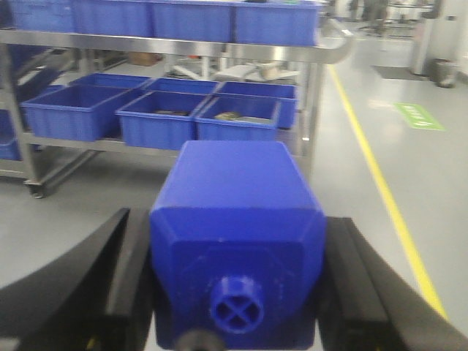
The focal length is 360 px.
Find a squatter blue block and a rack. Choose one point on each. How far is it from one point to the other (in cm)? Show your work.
Squatter blue block: at (238, 219), depth ≈ 8.7 cm
Rack: at (219, 50), depth ≈ 148.7 cm
Difference across the image ≈ 46.2 cm
Depth difference = 148.7 − 8.7 = 140.0 cm
Straight-line distance = √(difference across the image² + depth difference²) = √(46.2² + 140.0²) = 147.4 cm
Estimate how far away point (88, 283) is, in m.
0.076
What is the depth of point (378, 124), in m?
3.048
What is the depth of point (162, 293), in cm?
9.3
